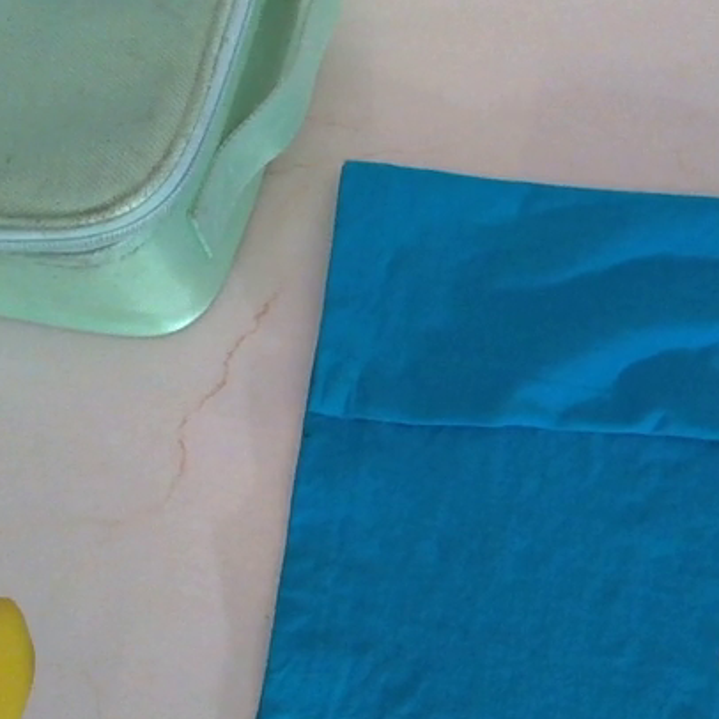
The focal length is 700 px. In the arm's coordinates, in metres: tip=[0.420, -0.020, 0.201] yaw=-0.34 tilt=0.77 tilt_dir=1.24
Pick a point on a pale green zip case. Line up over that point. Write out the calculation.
Pale green zip case: pixel (9, 110)
Going straight down, the gripper lands at: (376, 617)
Offset right in the picture ~ -0.121 m
Offset up in the picture ~ 0.162 m
Picture right, in the arm's axes = (cos(yaw), sin(yaw)) = (cos(-0.34), sin(-0.34)) = (0.943, -0.333)
Picture up, in the arm's axes = (-sin(yaw), cos(yaw)) = (0.333, 0.943)
Move = offset right * picture right + offset up * picture up = -0.121 * (0.943, -0.333) + 0.162 * (0.333, 0.943) = (-0.060, 0.193) m
Goal = tip + move = (0.420, -0.020) + (-0.060, 0.193) = (0.360, 0.173) m
Length of the move = sqrt((-0.060)**2 + 0.193**2) = 0.202 m
Already lined up (within 0.02 m)? 0.202 >= 0.02, so no
